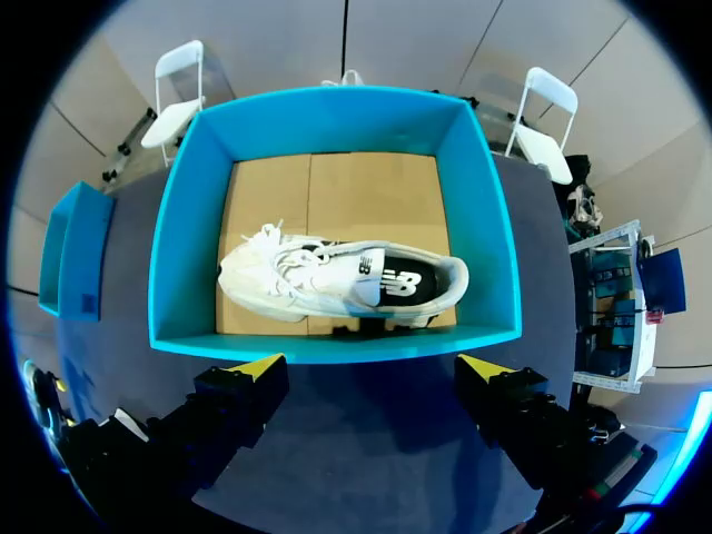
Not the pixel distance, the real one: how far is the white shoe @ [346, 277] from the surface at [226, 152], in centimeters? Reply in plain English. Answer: ~30.5 cm
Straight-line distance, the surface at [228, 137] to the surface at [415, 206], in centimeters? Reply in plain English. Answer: The distance is about 31.2 cm.
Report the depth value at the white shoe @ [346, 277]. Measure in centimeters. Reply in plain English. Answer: 21.2 cm, roughly.
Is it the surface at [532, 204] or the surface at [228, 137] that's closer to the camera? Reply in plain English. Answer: That would be the surface at [228, 137].
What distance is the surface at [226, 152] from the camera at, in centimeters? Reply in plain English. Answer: It's 29.2 cm away.
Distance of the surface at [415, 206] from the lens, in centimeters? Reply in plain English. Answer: Somewhere near 34.5 cm.
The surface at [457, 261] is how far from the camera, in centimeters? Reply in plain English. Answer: The depth is 21.1 cm.
